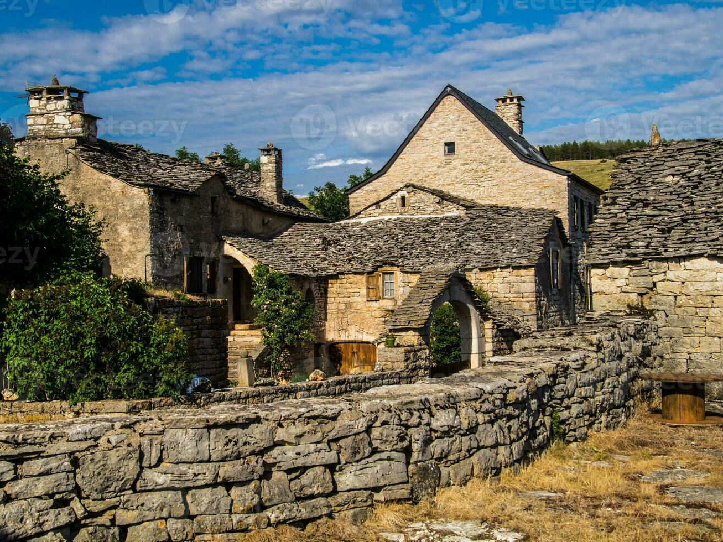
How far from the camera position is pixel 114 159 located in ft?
79.3

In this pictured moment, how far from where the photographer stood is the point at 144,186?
2249 centimetres

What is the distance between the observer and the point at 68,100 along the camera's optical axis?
77.6 feet

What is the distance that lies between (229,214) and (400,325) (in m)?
12.6

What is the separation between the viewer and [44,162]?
23.4 m

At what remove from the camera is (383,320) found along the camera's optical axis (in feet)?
82.7

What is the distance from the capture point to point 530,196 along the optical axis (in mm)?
31801

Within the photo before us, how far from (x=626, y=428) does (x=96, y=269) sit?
14598 mm

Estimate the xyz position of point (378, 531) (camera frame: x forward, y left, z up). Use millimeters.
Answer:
(5623, -134, -2036)

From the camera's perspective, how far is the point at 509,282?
24.1 metres

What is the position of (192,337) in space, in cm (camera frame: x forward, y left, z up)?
(1545, 364, -143)

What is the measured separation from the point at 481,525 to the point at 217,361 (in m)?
10.7

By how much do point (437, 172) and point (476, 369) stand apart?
26.3 metres

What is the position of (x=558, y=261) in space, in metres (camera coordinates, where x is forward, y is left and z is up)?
(27.47, -7.52, 0.35)

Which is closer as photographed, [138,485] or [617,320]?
[138,485]

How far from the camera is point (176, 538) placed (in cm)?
523

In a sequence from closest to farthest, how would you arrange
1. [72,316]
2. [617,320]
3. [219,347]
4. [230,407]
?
[230,407]
[72,316]
[617,320]
[219,347]

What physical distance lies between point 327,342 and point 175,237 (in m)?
6.90

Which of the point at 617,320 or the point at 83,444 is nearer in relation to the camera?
the point at 83,444

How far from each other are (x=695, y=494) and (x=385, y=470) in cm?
304

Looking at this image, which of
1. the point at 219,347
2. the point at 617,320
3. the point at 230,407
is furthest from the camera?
the point at 219,347

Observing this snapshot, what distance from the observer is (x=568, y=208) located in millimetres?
30991

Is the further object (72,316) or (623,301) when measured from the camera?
(623,301)
